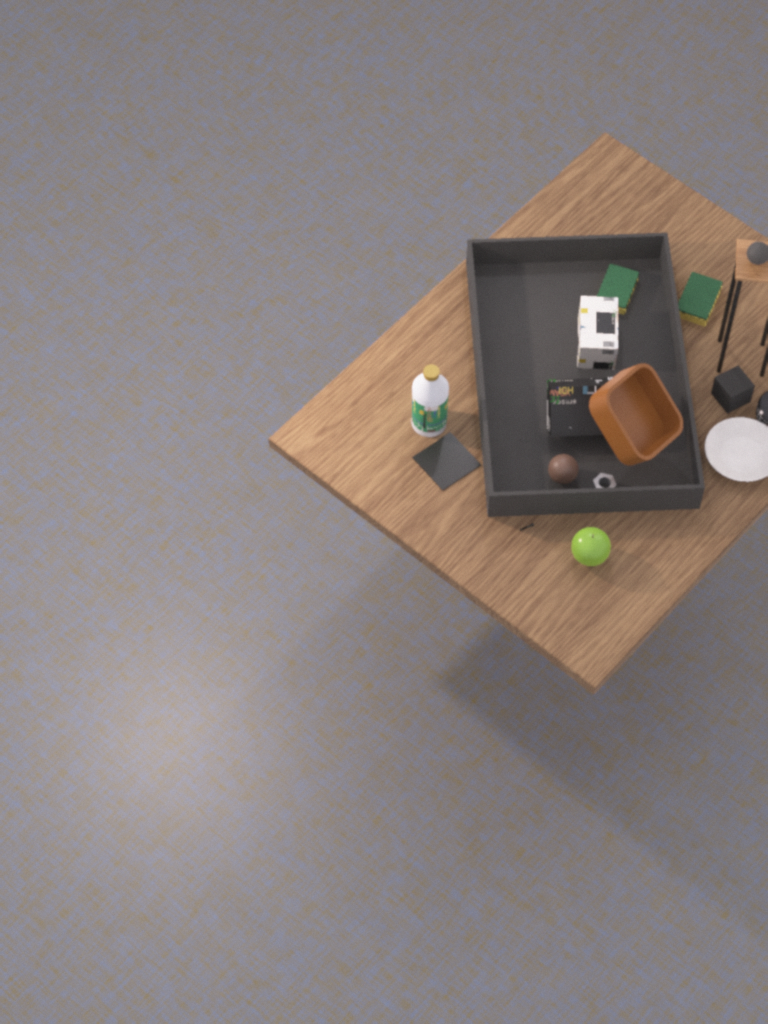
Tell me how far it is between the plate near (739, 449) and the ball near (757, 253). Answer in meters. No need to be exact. 0.4 meters
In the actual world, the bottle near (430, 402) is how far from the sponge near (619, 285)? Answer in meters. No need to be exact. 0.5 meters
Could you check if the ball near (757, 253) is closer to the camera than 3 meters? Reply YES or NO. NO
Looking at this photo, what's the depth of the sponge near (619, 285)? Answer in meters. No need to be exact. 4.3 meters
